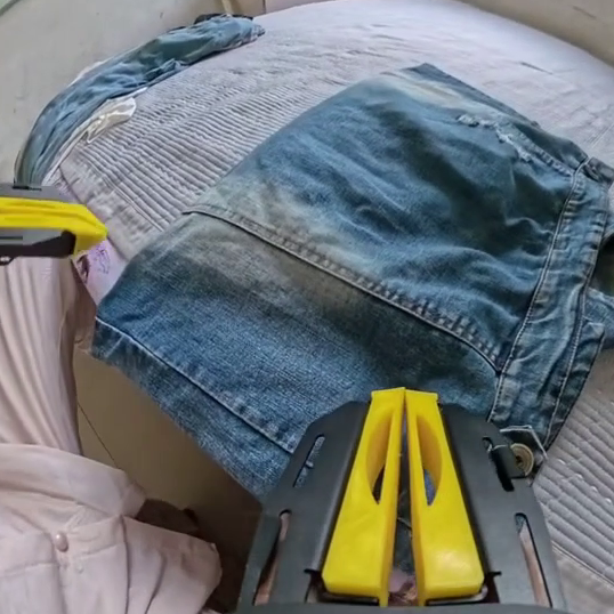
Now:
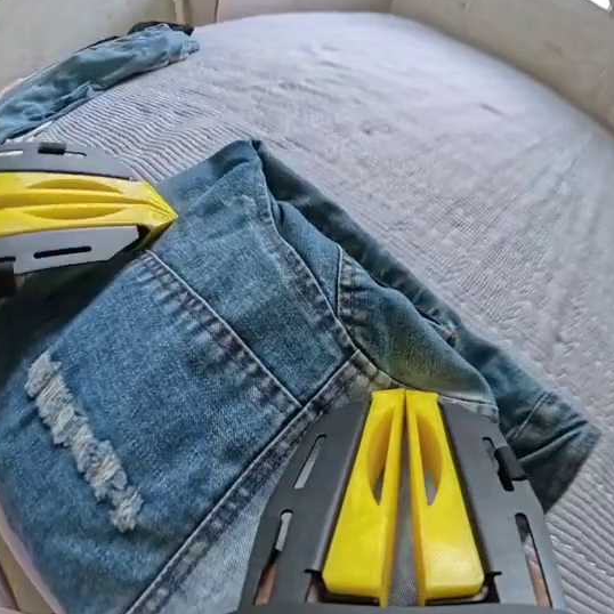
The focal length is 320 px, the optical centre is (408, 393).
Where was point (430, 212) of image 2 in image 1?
hidden
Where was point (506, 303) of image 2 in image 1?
hidden
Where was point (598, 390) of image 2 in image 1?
out of view
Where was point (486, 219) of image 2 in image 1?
hidden
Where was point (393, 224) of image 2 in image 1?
hidden
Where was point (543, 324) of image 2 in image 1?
hidden
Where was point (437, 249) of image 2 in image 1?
hidden
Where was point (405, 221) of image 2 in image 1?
hidden
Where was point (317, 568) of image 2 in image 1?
on the gripper
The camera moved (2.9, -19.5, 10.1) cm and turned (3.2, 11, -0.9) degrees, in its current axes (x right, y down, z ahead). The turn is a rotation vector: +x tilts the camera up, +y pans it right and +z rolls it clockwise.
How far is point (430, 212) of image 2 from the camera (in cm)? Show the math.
In image 1: hidden, so can't triangulate
Estimated depth ~ 30.9 cm
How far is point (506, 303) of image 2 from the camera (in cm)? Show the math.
In image 1: hidden, so can't triangulate
Estimated depth ~ 29.0 cm
